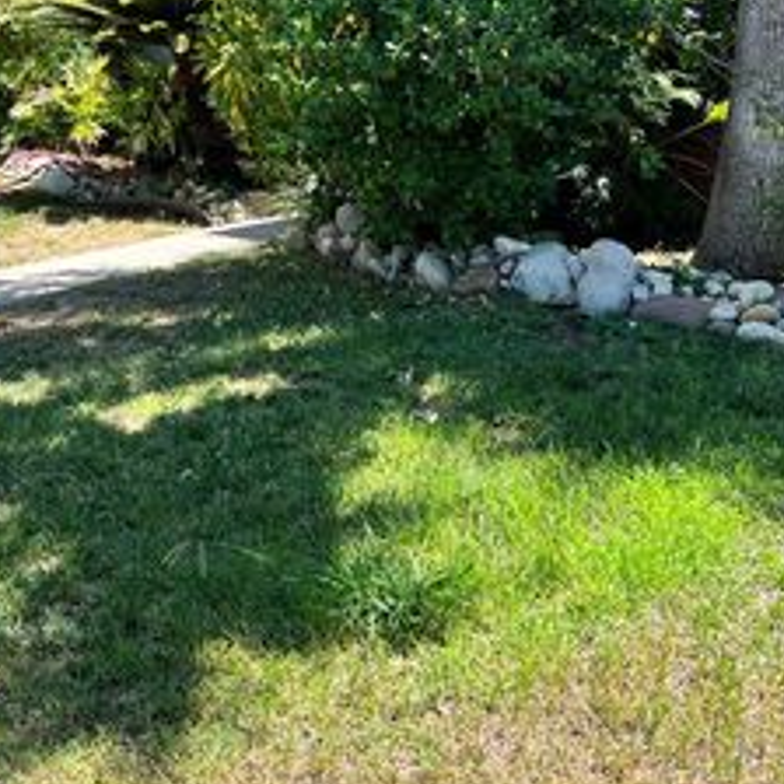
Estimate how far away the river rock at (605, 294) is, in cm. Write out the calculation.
Edge pixels: (576, 289), (635, 289)
True span ≈ 27.1 cm
Span in pixels = 635 - 576 = 59 px
Focal length ≈ 1370 px
Distance from the camera = focal length * true span / span in pixels = 1370 * 27.1 / 59 = 629.3 cm
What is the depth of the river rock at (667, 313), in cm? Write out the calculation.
Edge pixels: (632, 307), (710, 315)
True span ≈ 34.7 cm
Span in pixels = sqrt((710 - 632)^2 + (315 - 307)^2) = 78 px
Distance from the camera = focal length * true span / span in pixels = 1370 * 34.7 / 78 = 609.5 cm
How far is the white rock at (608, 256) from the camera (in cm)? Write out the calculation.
Edge pixels: (578, 255), (638, 264)
True span ≈ 28.8 cm
Span in pixels = sqrt((638 - 578)^2 + (264 - 255)^2) = 61 px
Distance from the camera = focal length * true span / span in pixels = 1370 * 28.8 / 61 = 646.8 cm
